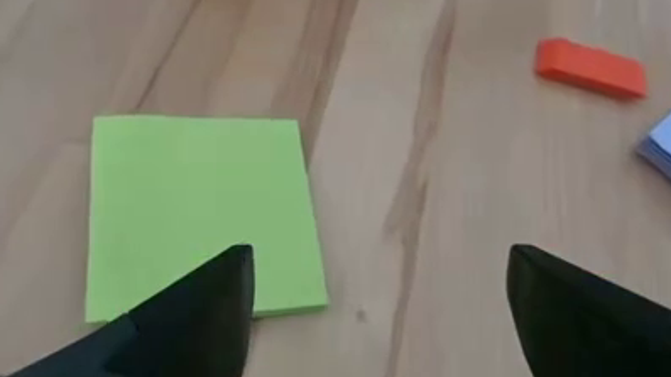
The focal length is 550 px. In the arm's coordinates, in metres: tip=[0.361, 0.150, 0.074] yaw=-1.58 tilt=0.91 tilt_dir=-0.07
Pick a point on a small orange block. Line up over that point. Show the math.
Small orange block: at (573, 65)
Going straight down, the gripper lands at: (339, 360)
Error right in the picture ≈ 0.108 m
Error up in the picture ≈ 0.131 m
Picture right, in the arm's axes = (cos(yaw), sin(yaw)) = (cos(-1.58), sin(-1.58)) = (-0.009, -1.000)
Picture up, in the arm's axes = (-sin(yaw), cos(yaw)) = (1.000, -0.009)
Move = error right * picture right + error up * picture up = 0.108 * (-0.009, -1.000) + 0.131 * (1.000, -0.009) = (0.130, -0.109) m
Goal = tip + move = (0.361, 0.150) + (0.130, -0.109) = (0.491, 0.041) m
Distance to move = sqrt(0.130^2 + (-0.109)^2) = 0.170 m
Already lined up (within 0.02 m)? 0.170 >= 0.02, so no
